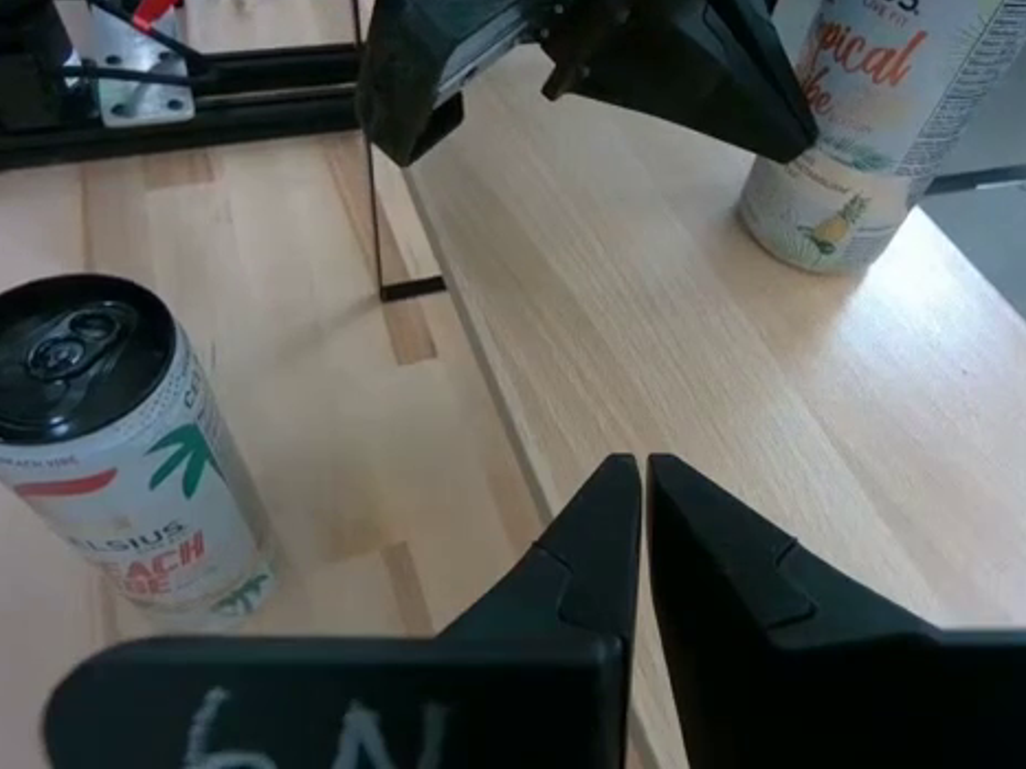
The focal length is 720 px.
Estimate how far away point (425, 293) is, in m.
0.42
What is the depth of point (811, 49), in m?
0.22
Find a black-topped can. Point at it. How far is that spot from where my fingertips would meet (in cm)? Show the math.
Where the fingertips would meet: pixel (656, 490), depth ≈ 10.9 cm
Black-topped can: pixel (71, 392), depth ≈ 17.8 cm
Ahead = object depth - fingertip depth = 17.8 - 10.9 = 6.9 cm
Right of the fingertips ≈ -14.0 cm
Down from the fingertips ≈ -1.3 cm
Distance = √(ahead² + right² + down²) = √(6.9² + (-14.0)² + (-1.3)²) = 15.7 cm
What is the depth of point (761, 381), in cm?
22.7
